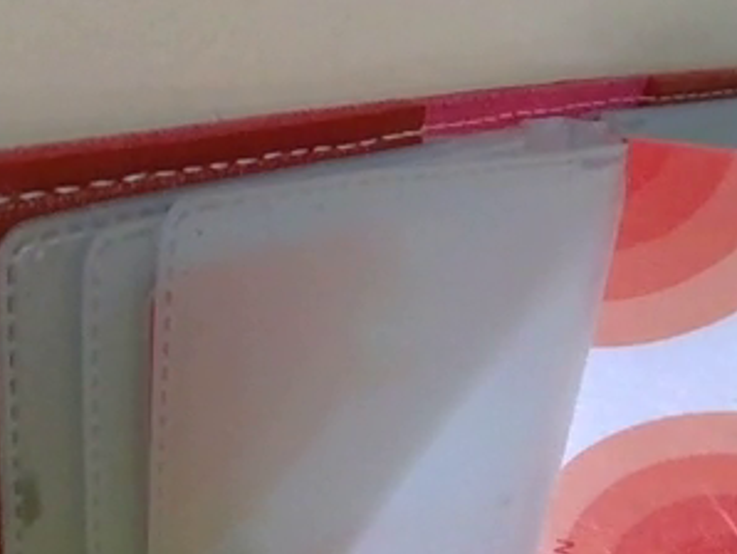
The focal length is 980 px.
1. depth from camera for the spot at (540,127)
109 mm
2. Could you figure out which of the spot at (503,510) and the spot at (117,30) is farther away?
The spot at (503,510)
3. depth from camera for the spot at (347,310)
89 mm
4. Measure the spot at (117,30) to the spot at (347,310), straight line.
32 mm
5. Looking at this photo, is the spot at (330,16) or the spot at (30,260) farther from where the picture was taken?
The spot at (330,16)
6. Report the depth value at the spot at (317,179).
82 mm
